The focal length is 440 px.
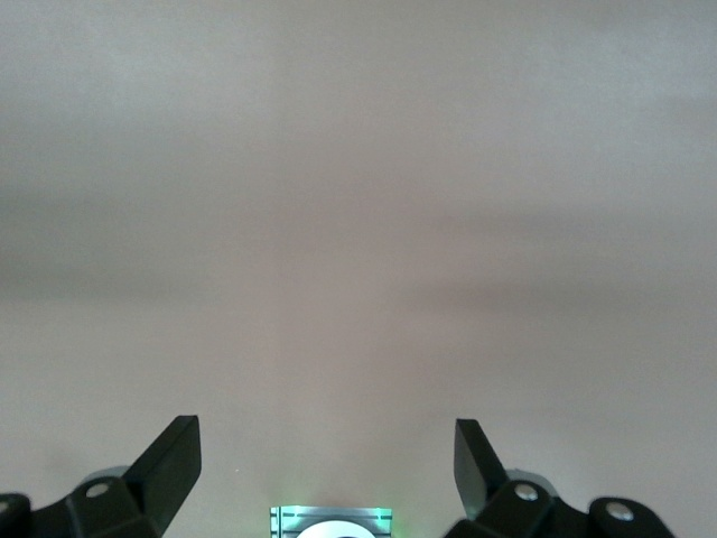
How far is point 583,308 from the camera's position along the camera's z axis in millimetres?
585

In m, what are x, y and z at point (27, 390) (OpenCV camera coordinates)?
(-0.473, 0.170, 0.608)

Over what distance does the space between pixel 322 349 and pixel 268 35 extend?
38.9 centimetres

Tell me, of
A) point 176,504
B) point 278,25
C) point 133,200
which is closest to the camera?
point 176,504

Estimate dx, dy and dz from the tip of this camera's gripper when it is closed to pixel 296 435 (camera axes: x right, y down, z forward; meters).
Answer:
(-0.086, 0.184, 0.477)

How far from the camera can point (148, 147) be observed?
1.661ft

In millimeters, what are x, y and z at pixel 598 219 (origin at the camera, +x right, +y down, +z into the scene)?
(301, -65, 545)

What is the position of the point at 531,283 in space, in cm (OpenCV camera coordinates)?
(22.5, 1.6, 57.1)

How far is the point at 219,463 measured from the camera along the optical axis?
2.152 feet

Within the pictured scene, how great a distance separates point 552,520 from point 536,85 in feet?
1.65

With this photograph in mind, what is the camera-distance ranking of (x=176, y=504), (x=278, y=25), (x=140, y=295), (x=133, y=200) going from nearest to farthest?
(x=176, y=504) → (x=278, y=25) → (x=133, y=200) → (x=140, y=295)

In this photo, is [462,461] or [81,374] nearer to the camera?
[462,461]

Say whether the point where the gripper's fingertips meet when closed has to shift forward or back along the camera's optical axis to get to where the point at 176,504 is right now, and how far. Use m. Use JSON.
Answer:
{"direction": "back", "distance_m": 0.033}

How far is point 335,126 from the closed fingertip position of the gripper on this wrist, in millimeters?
409

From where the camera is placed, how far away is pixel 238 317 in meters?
0.58

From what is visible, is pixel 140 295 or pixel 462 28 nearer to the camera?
pixel 462 28

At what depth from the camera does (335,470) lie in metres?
0.66

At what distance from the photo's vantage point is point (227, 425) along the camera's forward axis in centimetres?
63.3

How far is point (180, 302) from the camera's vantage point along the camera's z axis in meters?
0.57

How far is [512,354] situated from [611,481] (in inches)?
11.66

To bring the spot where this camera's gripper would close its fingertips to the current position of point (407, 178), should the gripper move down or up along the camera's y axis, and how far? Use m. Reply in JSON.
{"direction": "up", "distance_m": 0.171}

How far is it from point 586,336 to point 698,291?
6.19 inches

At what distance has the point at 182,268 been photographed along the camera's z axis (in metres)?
0.56

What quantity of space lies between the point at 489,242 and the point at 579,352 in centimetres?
21.6

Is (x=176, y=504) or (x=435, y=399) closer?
(x=176, y=504)

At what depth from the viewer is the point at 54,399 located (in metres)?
0.61

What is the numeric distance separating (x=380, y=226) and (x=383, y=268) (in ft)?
0.18
